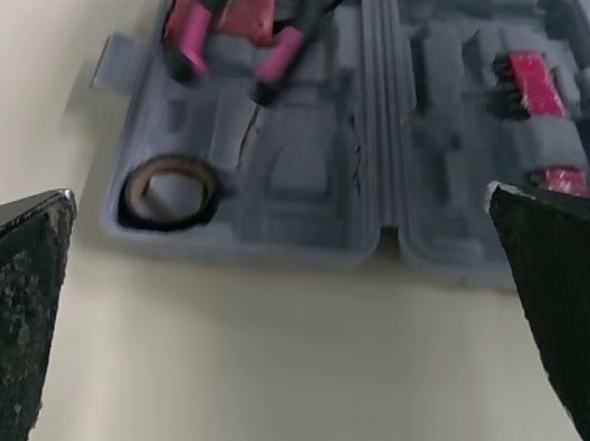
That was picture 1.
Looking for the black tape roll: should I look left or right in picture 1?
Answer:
Left
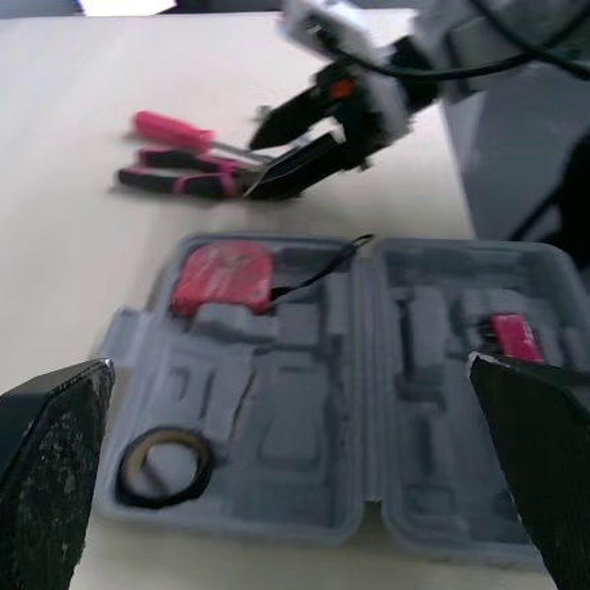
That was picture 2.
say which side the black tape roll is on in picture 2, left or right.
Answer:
Left
